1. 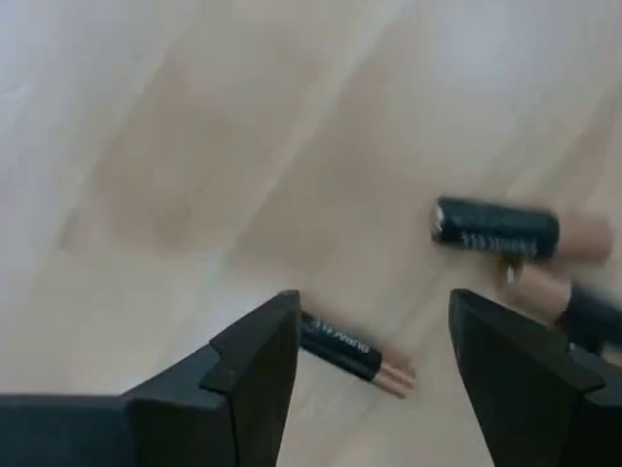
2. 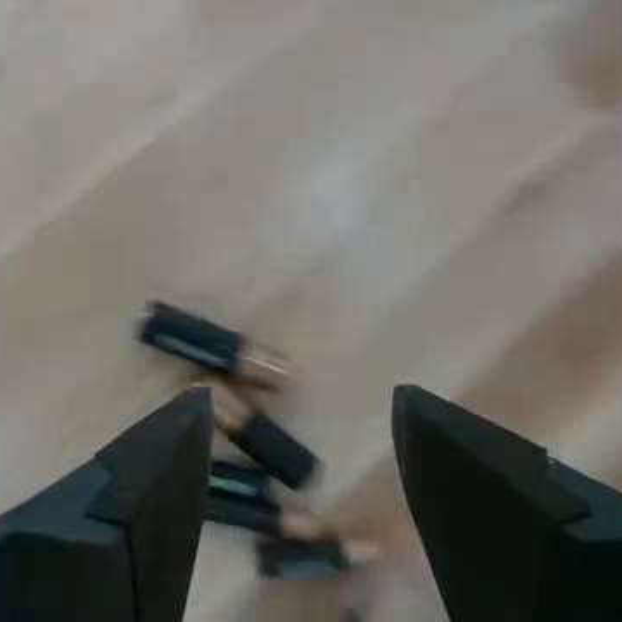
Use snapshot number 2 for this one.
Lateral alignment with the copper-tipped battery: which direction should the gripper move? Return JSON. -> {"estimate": "left"}
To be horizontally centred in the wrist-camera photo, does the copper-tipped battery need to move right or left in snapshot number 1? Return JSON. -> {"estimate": "left"}
